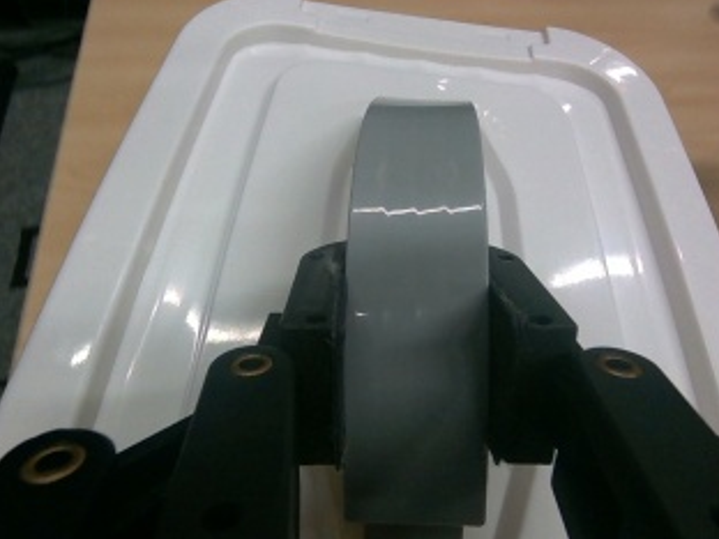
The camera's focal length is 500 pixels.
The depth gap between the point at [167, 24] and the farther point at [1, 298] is 53.5 centimeters.
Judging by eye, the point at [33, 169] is 106.6 centimeters from the camera.
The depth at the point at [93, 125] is 28.7 centimeters.
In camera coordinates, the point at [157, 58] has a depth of 33.0 centimeters.
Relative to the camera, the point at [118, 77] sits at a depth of 31.5 centimeters.
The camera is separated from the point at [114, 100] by 30.1 centimeters.
